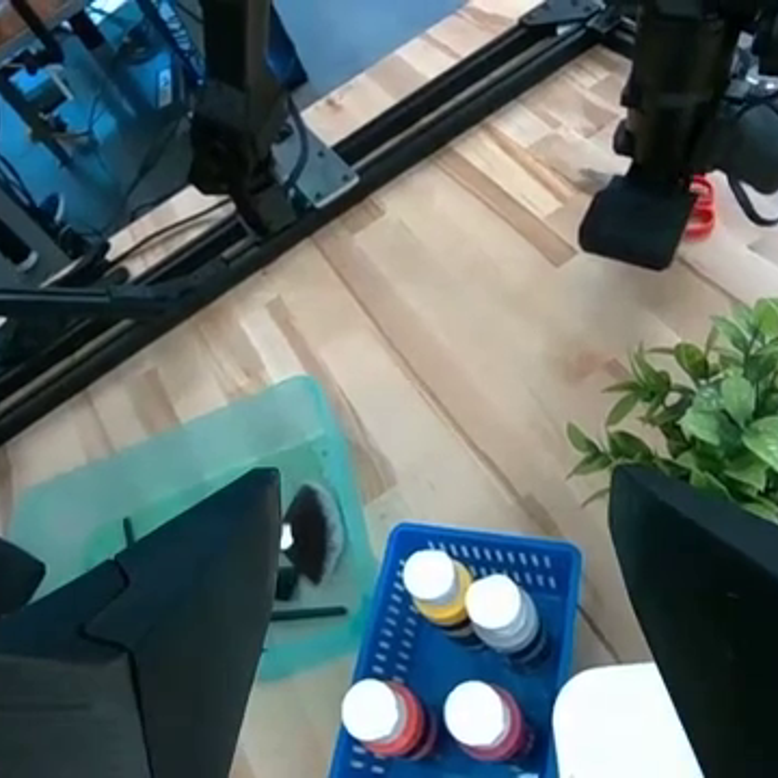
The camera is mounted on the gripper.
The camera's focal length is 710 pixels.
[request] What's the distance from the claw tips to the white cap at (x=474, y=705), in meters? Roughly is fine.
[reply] About 0.25 meters straight-line.
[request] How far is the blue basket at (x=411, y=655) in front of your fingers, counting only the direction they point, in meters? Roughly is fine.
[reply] Looks like 0.25 meters.
